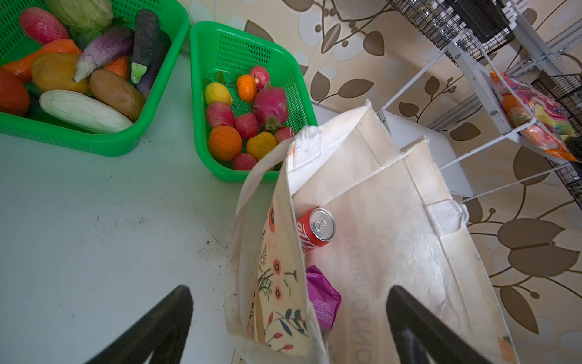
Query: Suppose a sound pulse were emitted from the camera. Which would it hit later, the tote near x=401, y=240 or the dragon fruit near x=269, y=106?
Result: The dragon fruit
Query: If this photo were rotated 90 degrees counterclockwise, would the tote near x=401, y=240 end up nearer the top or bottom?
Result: Top
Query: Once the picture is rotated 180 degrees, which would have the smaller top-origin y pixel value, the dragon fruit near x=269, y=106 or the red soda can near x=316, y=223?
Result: The red soda can
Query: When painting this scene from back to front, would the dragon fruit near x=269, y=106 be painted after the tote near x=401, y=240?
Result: No
